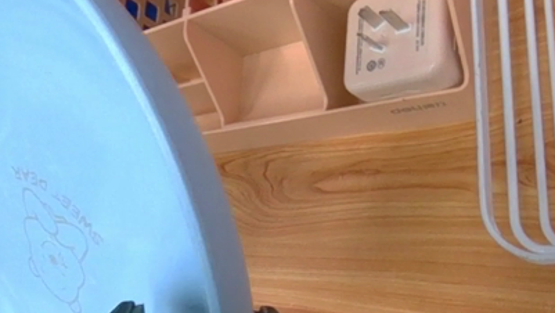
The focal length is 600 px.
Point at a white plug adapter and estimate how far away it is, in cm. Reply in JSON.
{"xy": [402, 42], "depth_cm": 31.1}
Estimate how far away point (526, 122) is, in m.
0.324
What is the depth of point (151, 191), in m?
0.144
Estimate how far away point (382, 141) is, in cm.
37.9
